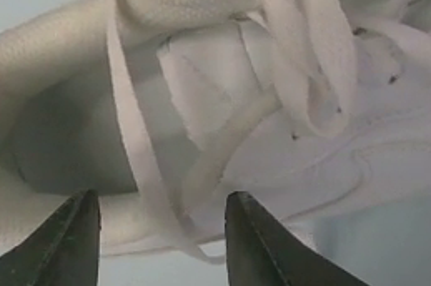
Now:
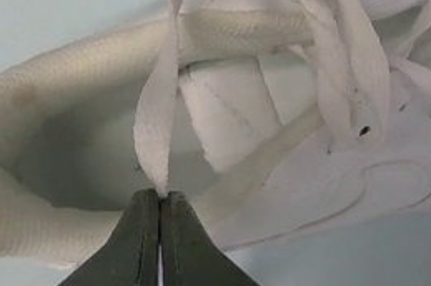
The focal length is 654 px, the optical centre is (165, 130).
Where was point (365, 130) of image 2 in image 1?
[338, 110]
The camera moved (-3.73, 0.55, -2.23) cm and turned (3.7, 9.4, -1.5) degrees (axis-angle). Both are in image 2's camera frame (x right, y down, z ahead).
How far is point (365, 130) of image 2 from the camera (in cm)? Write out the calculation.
In image 1: (338, 110)
Lens distortion: small
Without the rotation = (338, 110) rotated by (-3.7, -9.4, 1.5) degrees = (227, 155)
Parallax in x = 227 - 365 = -138 px
Pixels from centre = 227 - 165 = 62 px
Depth = (focal length * move right - pixels from centre * move ahead) / parallax = (654 * (-3.73) - 62 * (-2.23)) / (-138) = (-2439.42 - (-138.26)) / (-138) = -2301.16 / (-138) = 16.7 cm
